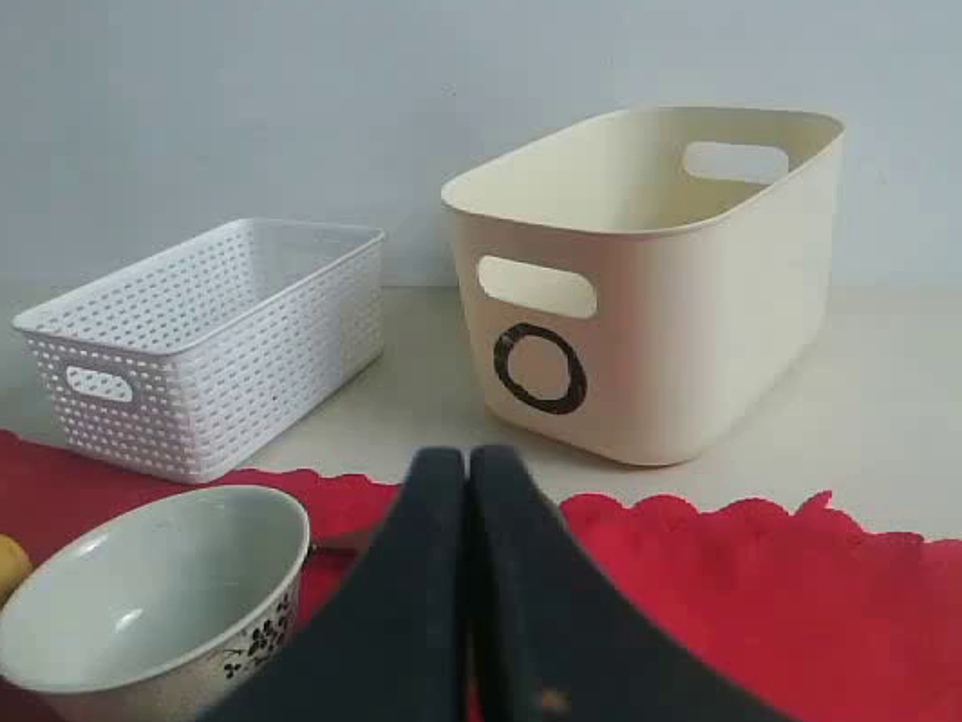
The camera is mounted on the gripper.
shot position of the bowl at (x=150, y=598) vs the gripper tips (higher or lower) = lower
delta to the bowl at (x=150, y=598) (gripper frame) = left by 14 centimetres, down by 21 centimetres and forward by 23 centimetres
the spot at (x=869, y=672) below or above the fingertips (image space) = below
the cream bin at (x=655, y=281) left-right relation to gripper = right
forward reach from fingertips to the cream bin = 29 centimetres
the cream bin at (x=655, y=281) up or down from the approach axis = down
